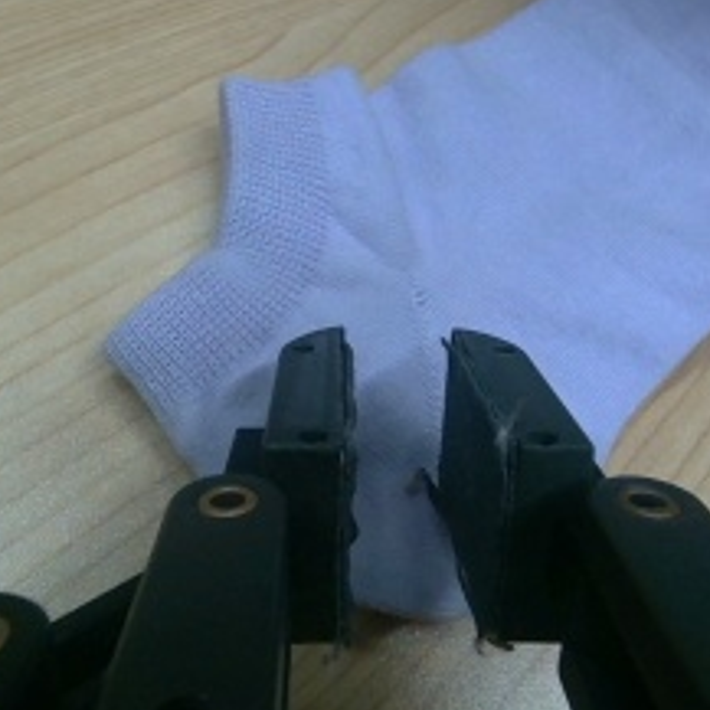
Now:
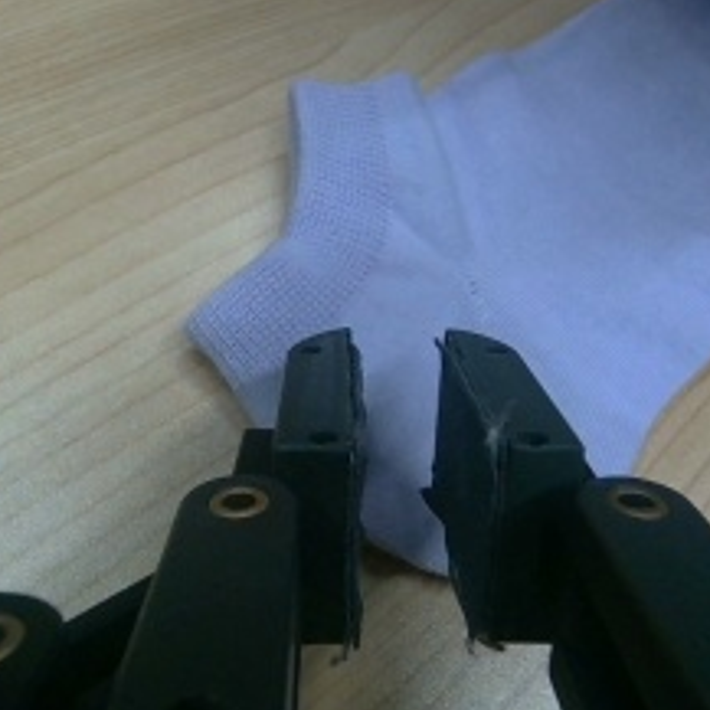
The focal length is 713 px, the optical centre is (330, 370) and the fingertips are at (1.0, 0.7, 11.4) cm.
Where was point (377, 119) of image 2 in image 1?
[316, 118]
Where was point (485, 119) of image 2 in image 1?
[432, 116]
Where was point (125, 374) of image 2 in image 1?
[39, 402]
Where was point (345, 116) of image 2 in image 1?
[280, 115]
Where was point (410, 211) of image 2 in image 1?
[352, 216]
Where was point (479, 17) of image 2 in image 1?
[425, 9]
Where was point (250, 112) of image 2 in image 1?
[179, 113]
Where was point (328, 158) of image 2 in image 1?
[262, 161]
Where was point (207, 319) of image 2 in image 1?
[126, 338]
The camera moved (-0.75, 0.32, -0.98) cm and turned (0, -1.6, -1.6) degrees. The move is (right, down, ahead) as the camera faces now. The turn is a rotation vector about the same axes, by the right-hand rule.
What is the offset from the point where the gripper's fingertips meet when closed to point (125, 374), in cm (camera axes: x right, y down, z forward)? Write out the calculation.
In image 1: (39, 402)
Lens distortion: small
Corrected for the turn = (39, 402) rotated by (0, 1.6, 1.6) degrees = (61, 394)
Shift in x = 61 - 125 = -64 px
Pixels from centre = 61 - 330 = -269 px
Depth = (focal length * move right - pixels from centre * move ahead) / shift = (713 * (-0.75) - (-269) * (-0.98)) / (-64) = (-534.75 - 263.62) / (-64) = -798.37 / (-64) = 12.5 cm
Right of the camera = (x - centre x) * depth / focal length = (125 - 330) * 12.5 / 713 = -3.6 cm
Down from the camera = (y - centre y) * depth / focal length = (374 - 370) * 12.5 / 713 = 0.1 cm
Offset = (right, down, depth) - fingertips = (-3.6, 0.1, 12.5) - (1.0, 0.7, 11.4) = (-4.6, -0.6, 1.1) cm
Is that point where the fingertips would close? maybe
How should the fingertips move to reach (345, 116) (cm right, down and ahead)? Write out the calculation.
In image 1: (280, 115)
Lens distortion: small
Corrected for the turn = (280, 115) rotated by (0, 1.6, 1.6) degrees = (307, 114)
Shift in x = 307 - 345 = -38 px
Pixels from centre = 307 - 330 = -23 px
Depth = (focal length * move right - pixels from centre * move ahead) / shift = (713 * (-0.75) - (-23) * (-0.98)) / (-38) = (-534.75 - 22.54) / (-38) = -557.29 / (-38) = 14.7 cm
Right of the camera = (x - centre x) * depth / focal length = (345 - 330) * 14.7 / 713 = 0.3 cm
Down from the camera = (y - centre y) * depth / focal length = (116 - 370) * 14.7 / 713 = -5.2 cm
Offset = (right, down, depth) - fingertips = (0.3, -5.2, 14.7) - (1.0, 0.7, 11.4) = (-0.7, -5.9, 3.3) cm
Is that point where the fingertips would close? no
